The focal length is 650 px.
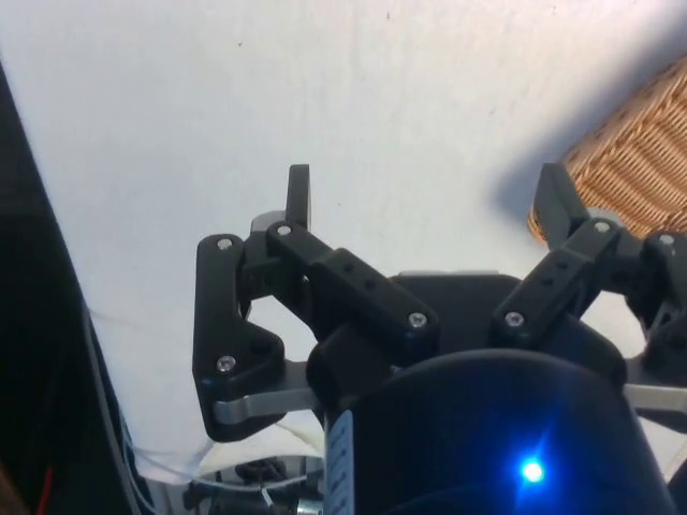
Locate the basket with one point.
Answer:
[633, 150]

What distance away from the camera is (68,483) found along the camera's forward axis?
106.6cm

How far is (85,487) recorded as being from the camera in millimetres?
1055

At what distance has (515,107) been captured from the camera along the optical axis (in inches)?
21.74

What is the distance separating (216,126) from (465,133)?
212mm

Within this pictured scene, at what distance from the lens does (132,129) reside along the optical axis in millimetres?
541

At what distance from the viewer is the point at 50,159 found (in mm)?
555

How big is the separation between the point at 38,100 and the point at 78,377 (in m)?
0.795

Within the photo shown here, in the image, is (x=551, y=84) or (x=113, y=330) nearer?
(x=551, y=84)

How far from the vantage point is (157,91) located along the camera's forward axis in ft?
1.704

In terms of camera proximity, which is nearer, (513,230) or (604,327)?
(513,230)

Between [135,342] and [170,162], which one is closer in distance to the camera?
[170,162]

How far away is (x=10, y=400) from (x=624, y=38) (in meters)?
1.127

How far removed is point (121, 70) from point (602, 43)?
37.5cm

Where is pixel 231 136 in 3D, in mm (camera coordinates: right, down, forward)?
(-96, -112, 552)

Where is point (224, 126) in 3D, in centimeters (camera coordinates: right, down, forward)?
(-10.0, -11.9, 54.5)

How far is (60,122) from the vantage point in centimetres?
53.3

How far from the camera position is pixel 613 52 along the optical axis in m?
0.524
